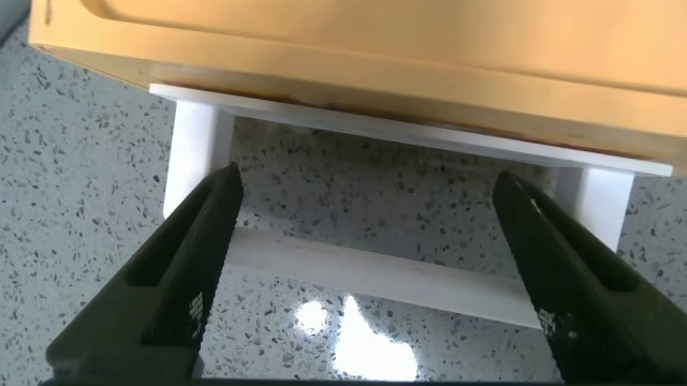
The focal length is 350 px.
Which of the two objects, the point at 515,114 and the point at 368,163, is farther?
the point at 368,163

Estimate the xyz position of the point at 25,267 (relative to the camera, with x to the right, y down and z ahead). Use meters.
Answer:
(-0.157, 0.035, 0.172)

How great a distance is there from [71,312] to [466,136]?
0.651 feet

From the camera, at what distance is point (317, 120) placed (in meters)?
0.101

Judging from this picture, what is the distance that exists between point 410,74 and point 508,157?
0.056 meters

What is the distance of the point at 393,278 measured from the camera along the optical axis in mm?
113

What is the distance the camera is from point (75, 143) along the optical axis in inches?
6.51

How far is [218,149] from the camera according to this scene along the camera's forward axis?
12.1 centimetres

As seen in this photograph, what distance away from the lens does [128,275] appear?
7.7 centimetres

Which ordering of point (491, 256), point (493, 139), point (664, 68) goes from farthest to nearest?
1. point (491, 256)
2. point (493, 139)
3. point (664, 68)

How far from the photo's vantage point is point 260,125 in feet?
0.513

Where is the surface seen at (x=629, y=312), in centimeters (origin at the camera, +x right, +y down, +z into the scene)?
(5.6, 2.3, 6.7)

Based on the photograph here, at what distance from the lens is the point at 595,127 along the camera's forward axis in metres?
0.073

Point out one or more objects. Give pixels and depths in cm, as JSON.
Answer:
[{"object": "countertop", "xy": [322, 316], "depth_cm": 15.9}]

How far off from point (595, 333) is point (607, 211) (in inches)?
1.97

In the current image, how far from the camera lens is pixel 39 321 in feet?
0.566

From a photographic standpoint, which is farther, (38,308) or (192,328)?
(38,308)

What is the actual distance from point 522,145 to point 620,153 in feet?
0.087
